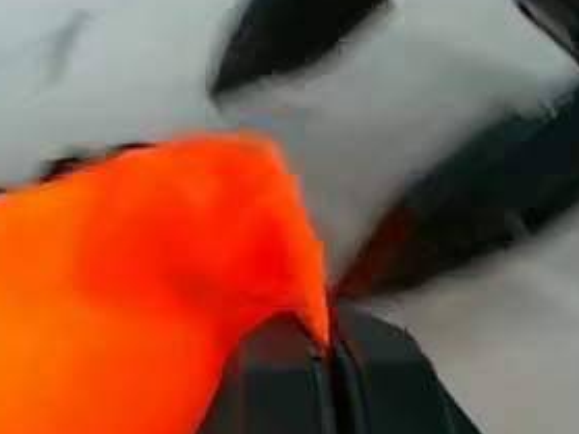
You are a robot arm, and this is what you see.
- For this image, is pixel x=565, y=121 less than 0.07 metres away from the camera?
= nope
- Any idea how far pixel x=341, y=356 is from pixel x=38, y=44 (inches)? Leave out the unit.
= 9.2
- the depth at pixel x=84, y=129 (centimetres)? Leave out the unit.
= 23.7
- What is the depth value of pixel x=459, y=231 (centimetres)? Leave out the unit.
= 14.2
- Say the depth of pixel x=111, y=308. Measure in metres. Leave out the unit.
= 0.125
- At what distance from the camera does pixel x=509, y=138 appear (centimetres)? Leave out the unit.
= 14.5
